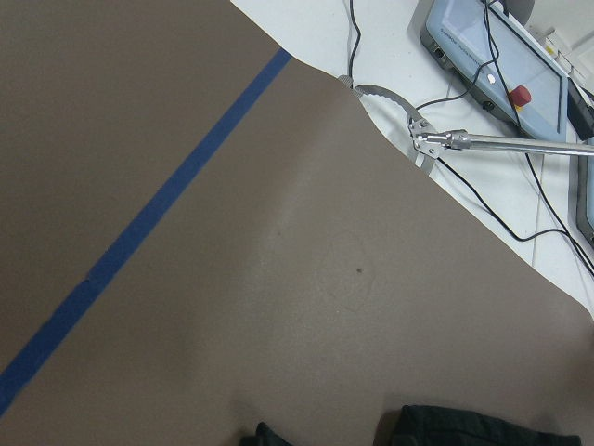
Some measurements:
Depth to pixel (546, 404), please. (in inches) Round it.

I'd estimate 13 in.

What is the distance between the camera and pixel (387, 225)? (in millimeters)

Approximately 304 mm.

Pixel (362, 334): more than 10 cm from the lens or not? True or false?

true

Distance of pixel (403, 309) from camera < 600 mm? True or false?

true

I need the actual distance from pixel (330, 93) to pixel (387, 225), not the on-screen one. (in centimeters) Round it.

11 cm

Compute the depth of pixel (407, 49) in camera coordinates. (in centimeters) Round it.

About 61 cm.

